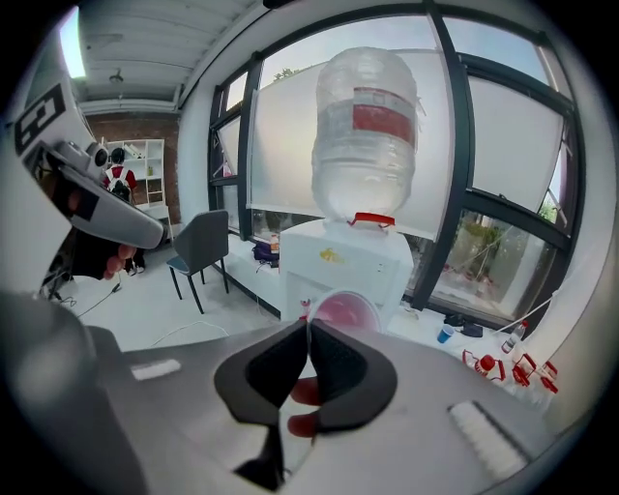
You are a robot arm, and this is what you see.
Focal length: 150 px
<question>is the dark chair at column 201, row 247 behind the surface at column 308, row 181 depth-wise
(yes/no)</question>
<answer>No.</answer>
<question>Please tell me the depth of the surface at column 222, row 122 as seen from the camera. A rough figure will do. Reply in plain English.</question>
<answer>The distance from the camera to the surface at column 222, row 122 is 134 centimeters.</answer>
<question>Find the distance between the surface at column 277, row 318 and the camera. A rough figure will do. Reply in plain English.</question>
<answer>The surface at column 277, row 318 is at a depth of 107 centimeters.</answer>
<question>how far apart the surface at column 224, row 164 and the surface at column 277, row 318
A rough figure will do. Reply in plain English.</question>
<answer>The distance of the surface at column 224, row 164 from the surface at column 277, row 318 is about 198 centimeters.</answer>
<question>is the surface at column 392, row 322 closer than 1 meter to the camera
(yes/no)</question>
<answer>Yes.</answer>
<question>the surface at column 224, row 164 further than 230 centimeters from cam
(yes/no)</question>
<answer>No.</answer>
